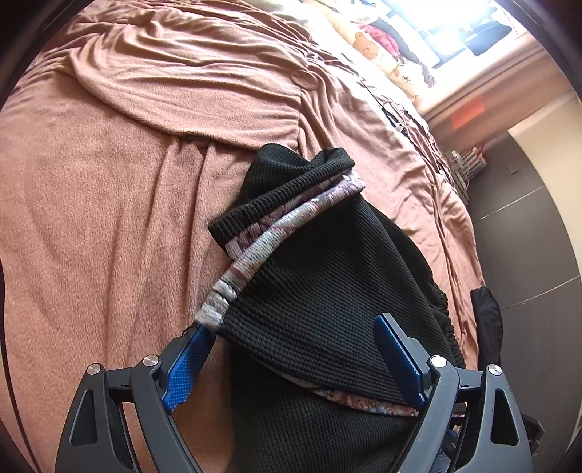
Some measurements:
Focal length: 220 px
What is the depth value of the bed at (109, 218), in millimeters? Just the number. 106
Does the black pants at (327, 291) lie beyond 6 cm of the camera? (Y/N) Y
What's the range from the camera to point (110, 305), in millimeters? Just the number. 88
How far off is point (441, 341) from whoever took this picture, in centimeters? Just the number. 15.9
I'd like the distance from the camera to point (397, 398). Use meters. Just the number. 0.123
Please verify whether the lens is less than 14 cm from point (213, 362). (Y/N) Y
